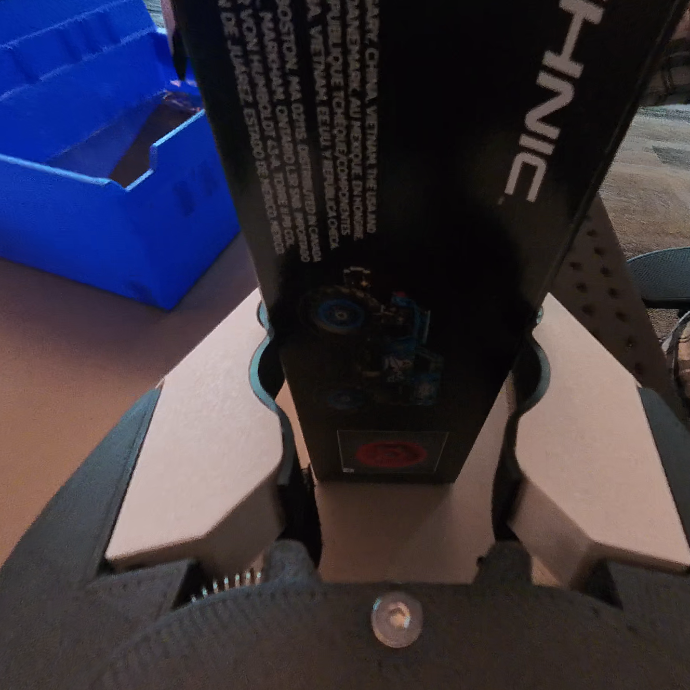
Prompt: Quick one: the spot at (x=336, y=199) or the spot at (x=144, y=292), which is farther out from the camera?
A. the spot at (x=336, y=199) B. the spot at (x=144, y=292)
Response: B.

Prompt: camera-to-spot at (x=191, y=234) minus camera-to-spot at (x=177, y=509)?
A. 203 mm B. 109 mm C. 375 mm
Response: A.

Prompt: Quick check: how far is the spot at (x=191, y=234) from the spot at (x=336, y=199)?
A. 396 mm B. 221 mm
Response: B.

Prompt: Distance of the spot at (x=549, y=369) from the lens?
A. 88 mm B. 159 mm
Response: A.

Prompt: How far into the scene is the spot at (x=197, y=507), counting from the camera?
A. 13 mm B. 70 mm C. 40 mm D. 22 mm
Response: B.

